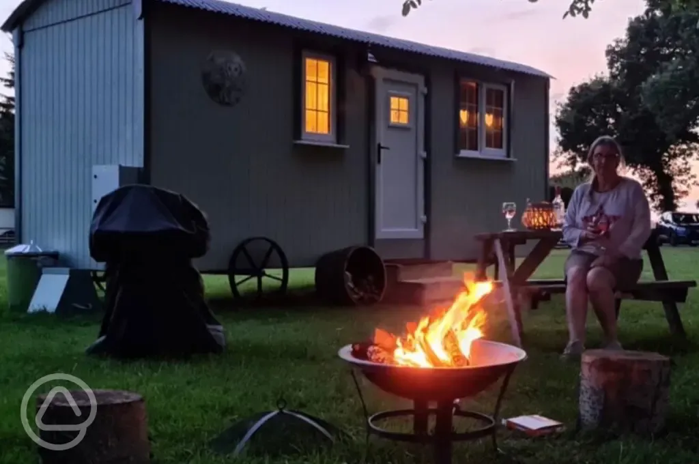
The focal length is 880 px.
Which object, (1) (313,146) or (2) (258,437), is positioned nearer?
(2) (258,437)

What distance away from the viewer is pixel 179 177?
7594 millimetres

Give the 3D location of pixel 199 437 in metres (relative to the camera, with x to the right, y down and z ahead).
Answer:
(-0.56, 0.77, 3.30)

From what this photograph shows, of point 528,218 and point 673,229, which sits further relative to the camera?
point 673,229

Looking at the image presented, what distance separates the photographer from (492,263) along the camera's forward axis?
6.35 meters

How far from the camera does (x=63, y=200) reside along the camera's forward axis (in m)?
8.27

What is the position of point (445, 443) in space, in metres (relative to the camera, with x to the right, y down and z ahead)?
(0.30, 0.67, 2.78)

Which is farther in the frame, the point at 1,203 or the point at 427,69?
the point at 1,203

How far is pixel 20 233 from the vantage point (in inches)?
346

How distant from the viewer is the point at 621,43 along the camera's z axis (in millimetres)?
35094

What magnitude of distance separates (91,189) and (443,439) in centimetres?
577

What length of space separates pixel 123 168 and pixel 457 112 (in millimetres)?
4196

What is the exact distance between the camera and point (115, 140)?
25.0ft

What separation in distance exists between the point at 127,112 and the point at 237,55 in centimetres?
115

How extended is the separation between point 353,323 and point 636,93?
97.3ft

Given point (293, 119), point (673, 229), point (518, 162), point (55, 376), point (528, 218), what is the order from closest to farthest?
point (55, 376) < point (528, 218) < point (293, 119) < point (518, 162) < point (673, 229)

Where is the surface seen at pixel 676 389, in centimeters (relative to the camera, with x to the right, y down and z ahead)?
(155, 75, 419)

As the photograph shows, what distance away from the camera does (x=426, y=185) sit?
9.67 m

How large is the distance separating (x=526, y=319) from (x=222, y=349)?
116 inches

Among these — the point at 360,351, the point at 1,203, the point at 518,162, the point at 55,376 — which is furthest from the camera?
the point at 1,203

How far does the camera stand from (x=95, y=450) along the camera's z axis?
270 centimetres

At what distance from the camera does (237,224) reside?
26.5ft

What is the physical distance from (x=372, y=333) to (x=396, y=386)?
358cm
